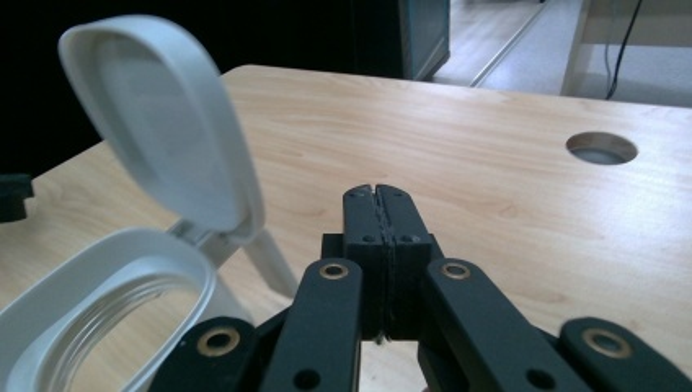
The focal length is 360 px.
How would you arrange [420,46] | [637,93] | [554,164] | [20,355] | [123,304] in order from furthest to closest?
[420,46], [637,93], [554,164], [123,304], [20,355]

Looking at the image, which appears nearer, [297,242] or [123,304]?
[123,304]

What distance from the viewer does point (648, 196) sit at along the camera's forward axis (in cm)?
24.7

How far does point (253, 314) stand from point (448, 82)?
5.747 ft

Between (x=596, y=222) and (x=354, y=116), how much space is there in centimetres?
25.7

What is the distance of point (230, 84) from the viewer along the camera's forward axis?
21.95 inches

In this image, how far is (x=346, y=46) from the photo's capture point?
4.321 ft

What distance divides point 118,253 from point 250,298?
4.15 inches

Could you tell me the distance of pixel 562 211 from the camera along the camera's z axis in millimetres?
251

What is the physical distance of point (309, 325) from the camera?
2.22 inches

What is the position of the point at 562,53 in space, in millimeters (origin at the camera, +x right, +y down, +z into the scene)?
(1106, -727, 1796)

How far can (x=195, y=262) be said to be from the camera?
14.0 cm

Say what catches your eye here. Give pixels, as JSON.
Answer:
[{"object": "lid", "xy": [162, 123]}]

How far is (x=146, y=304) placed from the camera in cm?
25.2

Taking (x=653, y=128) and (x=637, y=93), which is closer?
(x=653, y=128)

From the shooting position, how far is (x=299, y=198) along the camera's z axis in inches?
12.31

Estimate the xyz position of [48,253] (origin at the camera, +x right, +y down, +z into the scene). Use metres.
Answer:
(-0.267, 0.052, 0.316)

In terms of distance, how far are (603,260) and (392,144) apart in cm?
19.8
